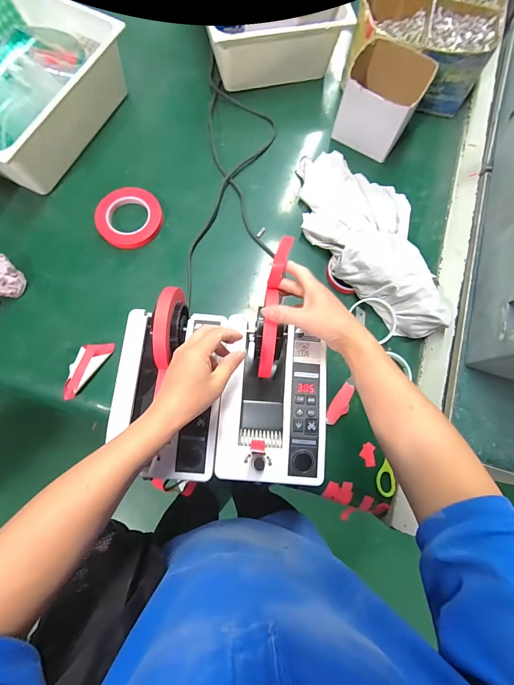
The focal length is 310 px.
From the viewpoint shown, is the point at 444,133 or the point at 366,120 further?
the point at 444,133

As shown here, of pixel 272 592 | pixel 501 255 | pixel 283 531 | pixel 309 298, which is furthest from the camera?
pixel 501 255

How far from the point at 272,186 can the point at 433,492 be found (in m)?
0.582

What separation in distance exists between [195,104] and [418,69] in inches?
17.95

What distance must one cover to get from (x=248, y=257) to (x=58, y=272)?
1.161 feet

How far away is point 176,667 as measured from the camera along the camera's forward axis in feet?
0.624

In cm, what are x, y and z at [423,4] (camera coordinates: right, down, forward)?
(33.1, -67.5, 61.9)

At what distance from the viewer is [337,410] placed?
514 millimetres

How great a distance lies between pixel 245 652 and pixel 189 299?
48.2 cm

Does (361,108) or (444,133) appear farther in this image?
(444,133)

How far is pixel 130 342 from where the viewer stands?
40.5cm

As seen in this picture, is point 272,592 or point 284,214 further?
point 284,214

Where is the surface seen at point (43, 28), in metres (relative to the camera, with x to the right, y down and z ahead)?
(-0.437, -0.644, 0.637)

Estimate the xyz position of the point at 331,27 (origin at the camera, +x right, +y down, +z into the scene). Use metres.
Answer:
(0.146, -0.614, 0.605)

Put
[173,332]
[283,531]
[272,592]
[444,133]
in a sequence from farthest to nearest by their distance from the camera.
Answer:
1. [444,133]
2. [283,531]
3. [173,332]
4. [272,592]

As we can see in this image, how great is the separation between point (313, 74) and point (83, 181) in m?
0.546

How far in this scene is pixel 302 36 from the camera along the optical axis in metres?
0.621

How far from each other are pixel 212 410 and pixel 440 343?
1.399 feet

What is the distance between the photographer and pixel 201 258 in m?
0.591

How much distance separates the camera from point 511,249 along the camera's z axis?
52.8 cm

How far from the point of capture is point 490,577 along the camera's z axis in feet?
0.702

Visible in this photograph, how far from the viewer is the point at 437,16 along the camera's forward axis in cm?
62.4

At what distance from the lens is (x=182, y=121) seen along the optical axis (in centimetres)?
69.2
